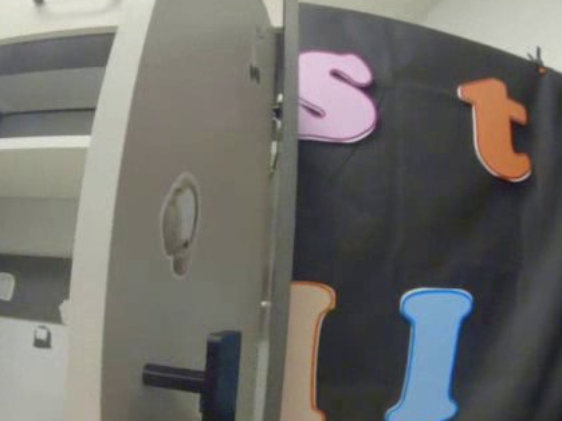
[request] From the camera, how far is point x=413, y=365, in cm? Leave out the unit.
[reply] 69.9
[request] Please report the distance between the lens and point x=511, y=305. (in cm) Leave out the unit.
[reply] 73.4
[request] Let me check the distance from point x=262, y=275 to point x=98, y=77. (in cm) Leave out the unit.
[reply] 40.8
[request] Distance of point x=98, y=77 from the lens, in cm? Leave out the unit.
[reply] 53.8
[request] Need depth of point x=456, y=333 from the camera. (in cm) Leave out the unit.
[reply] 71.4
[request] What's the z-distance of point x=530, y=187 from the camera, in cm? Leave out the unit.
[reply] 78.4
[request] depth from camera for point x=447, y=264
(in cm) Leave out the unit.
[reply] 73.7
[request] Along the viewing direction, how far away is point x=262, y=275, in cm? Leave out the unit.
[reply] 35.0
